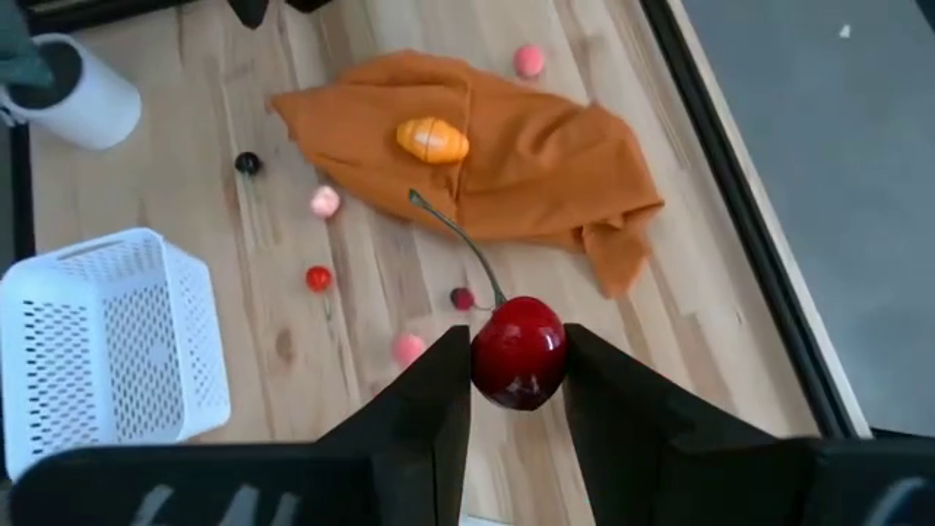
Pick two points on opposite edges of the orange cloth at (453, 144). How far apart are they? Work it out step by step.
Physical span ≈ 36.7 cm
Edge pixels: (308, 89), (648, 218)
Span in pixels = √((648 − 308)² + (218 − 89)²) = 364 px
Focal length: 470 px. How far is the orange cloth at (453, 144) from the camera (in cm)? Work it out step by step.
Depth = focal length × physical span ÷ span in pixels = 470 × 36.7 ÷ 364 = 47.4 cm
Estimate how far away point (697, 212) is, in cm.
49.0
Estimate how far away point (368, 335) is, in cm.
47.6
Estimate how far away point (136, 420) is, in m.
0.460
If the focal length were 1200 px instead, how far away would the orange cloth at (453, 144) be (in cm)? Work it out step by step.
Depth = focal length × physical span ÷ span in pixels = 1200 × 36.7 ÷ 364 = 121.0 cm
